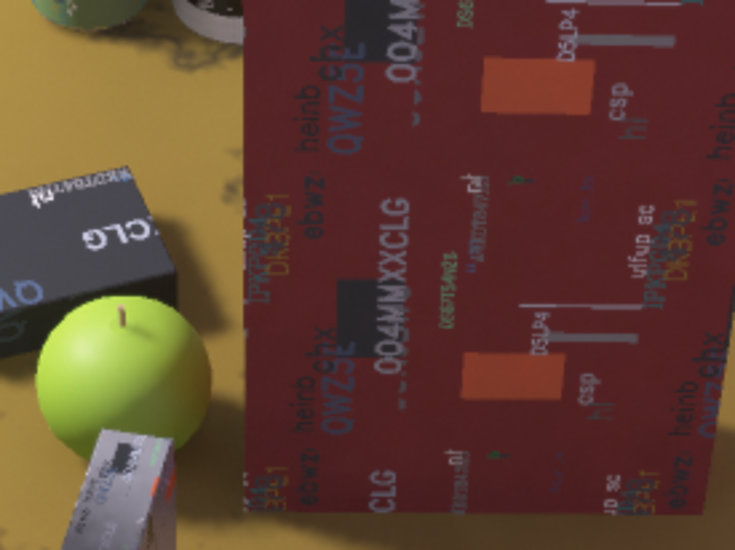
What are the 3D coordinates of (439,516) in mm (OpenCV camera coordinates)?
(28, 93, 1170)

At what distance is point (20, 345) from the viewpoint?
1.22 metres

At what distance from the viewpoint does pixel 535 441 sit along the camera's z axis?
3.744 ft

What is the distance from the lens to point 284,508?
116.7cm

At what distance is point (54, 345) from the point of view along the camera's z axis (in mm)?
1158

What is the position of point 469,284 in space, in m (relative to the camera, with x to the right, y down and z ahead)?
(0.036, 0.003, 1.082)

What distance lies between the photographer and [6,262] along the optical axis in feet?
4.02

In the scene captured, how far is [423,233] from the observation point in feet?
3.49

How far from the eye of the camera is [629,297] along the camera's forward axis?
1.09 metres

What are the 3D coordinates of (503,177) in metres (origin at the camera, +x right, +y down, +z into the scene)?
(0.047, -0.034, 1.045)

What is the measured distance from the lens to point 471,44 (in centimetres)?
100.3

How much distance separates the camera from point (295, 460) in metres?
1.15
